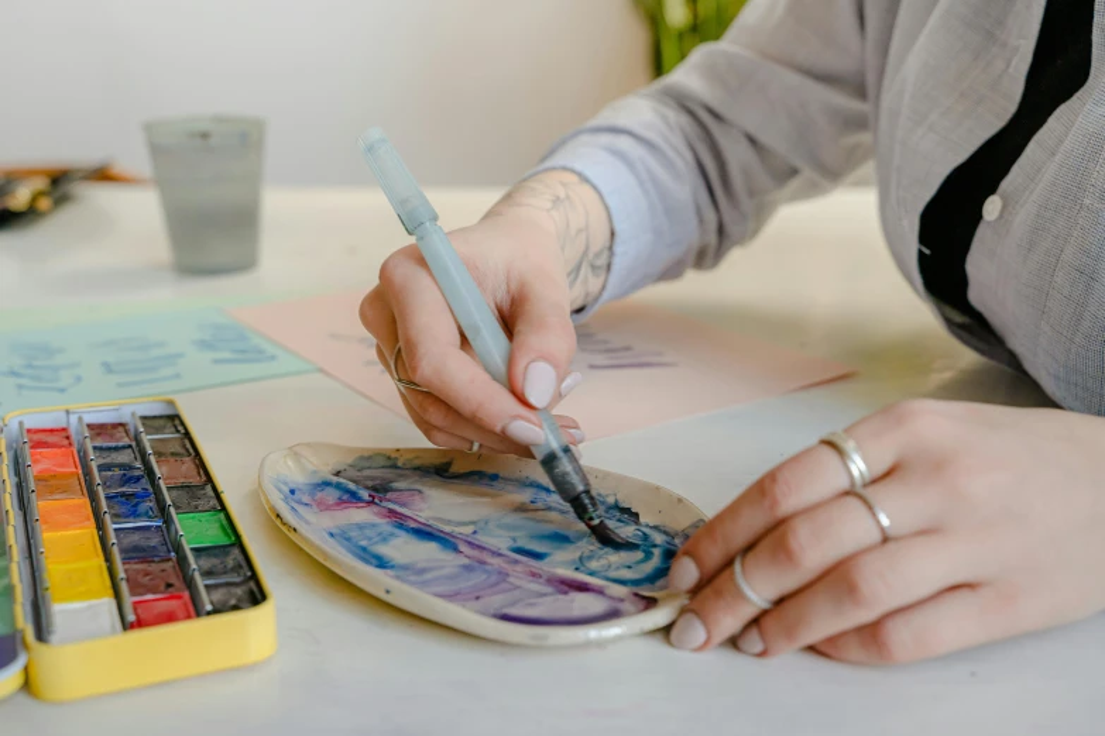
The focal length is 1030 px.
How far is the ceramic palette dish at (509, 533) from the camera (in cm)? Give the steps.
Endpoints: (259, 466), (702, 525)
Real size ≈ 17.4 cm
Size in the image = √((702 − 259)² + (525 − 466)²) = 447 px
Depth = focal length × real size ÷ size in the image = 1030 × 17.4 ÷ 447 = 40.1 cm
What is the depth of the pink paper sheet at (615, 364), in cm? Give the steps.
Endpoints: (291, 352), (854, 372)
Real size ≈ 35.6 cm
Size in the image = √((854 − 291)² + (372 − 352)²) = 563 px
Depth = focal length × real size ÷ size in the image = 1030 × 35.6 ÷ 563 = 65.1 cm
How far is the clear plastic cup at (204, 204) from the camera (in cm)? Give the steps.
Endpoints: (203, 115), (203, 274)
Real size ≈ 13.1 cm
Size in the image = 274 − 115 = 159 px
Depth = focal length × real size ÷ size in the image = 1030 × 13.1 ÷ 159 = 84.9 cm
